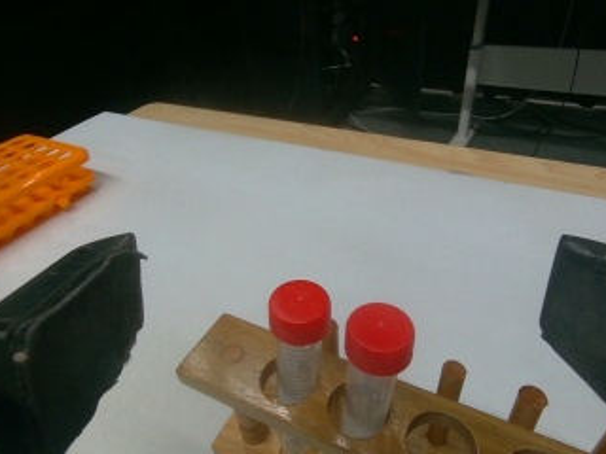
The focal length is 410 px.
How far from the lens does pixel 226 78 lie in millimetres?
1653

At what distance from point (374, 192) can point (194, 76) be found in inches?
57.63

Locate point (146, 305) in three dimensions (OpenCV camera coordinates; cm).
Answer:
(-12.2, 6.1, 31.8)

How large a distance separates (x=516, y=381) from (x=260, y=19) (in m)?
1.497

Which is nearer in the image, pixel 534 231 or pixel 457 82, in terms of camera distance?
pixel 534 231

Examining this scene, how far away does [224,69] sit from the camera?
1.631 metres

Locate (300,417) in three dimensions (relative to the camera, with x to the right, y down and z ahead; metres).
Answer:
(-0.001, 0.070, 0.151)

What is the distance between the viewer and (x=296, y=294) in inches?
5.44

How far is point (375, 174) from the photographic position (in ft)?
1.438

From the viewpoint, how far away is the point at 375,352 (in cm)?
11.7

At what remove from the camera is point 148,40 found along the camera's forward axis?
1.504m

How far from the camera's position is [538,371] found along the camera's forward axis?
24.8 cm

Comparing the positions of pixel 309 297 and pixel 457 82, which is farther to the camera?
pixel 457 82

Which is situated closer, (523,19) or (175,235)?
(175,235)

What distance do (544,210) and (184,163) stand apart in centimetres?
38.6

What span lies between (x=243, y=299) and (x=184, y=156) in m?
0.267

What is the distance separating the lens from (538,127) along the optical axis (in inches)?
70.92

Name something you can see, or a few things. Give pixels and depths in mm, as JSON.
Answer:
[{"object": "wooden rack", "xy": [230, 366], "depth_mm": 170}]
